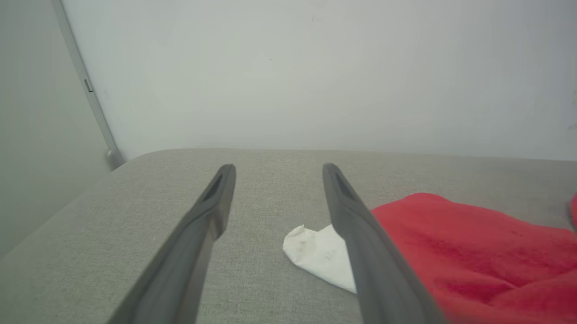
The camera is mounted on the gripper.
i need the depth for the pale wall seen at (315, 67) The camera's distance to the pale wall seen at (315, 67) comes out to 57 cm.
How long would a straight line from the pale wall seen at (315, 67) to the spot at pixel (210, 120) be? The spot at pixel (210, 120) lies at a distance from the pale wall seen at (315, 67) of about 34 cm.
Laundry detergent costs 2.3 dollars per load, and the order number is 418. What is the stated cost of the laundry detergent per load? The laundry detergent costs 2.3 dollars per load.
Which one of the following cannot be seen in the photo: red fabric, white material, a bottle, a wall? Bottle
Compute the depth of the spot at pixel (210, 120) in camera coordinates. The scene depth at the spot at pixel (210, 120) is 66 cm.
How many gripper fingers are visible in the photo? Two fingers
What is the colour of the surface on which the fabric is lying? Grey
